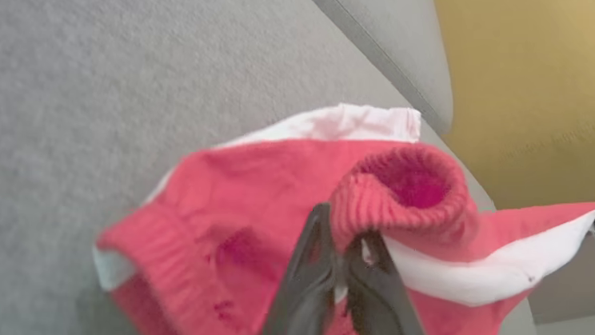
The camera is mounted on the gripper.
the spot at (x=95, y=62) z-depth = 15.1 cm
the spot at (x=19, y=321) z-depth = 10.8 cm
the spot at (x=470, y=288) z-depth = 13.0 cm
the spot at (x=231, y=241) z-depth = 14.9 cm
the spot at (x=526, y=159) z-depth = 68.7 cm
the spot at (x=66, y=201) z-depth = 12.6 cm
